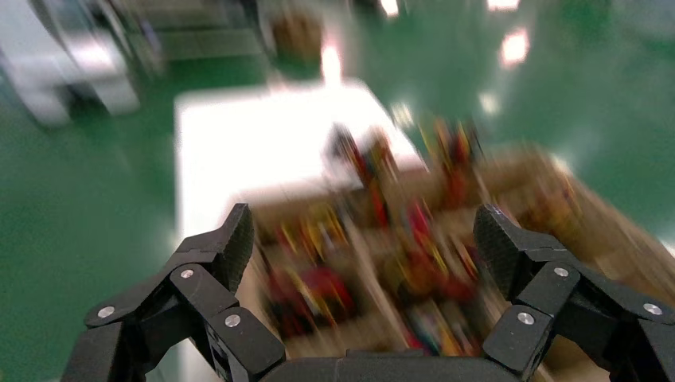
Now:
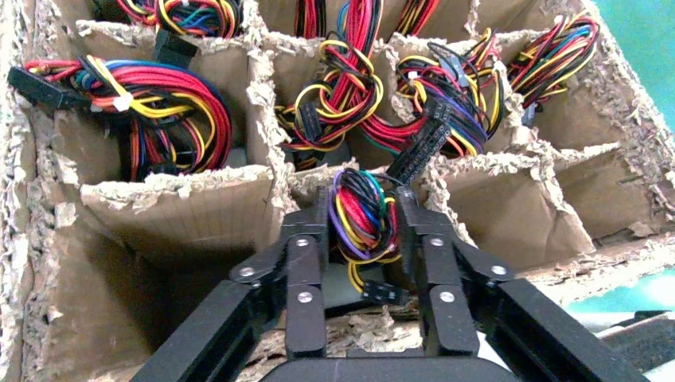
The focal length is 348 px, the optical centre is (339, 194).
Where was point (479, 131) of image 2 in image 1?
hidden
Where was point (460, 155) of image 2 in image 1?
hidden
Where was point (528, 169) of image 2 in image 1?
hidden
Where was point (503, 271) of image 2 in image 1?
on the gripper
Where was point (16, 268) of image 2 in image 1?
hidden
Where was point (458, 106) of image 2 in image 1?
hidden
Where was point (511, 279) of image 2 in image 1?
on the gripper
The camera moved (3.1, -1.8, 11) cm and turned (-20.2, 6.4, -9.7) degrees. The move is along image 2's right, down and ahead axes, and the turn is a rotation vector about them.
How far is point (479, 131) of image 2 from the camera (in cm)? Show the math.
Same point in image 1: hidden, so can't triangulate
Depth ≈ 21.3 cm
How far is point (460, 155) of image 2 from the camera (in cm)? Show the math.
Same point in image 1: hidden, so can't triangulate
Depth ≈ 22.1 cm
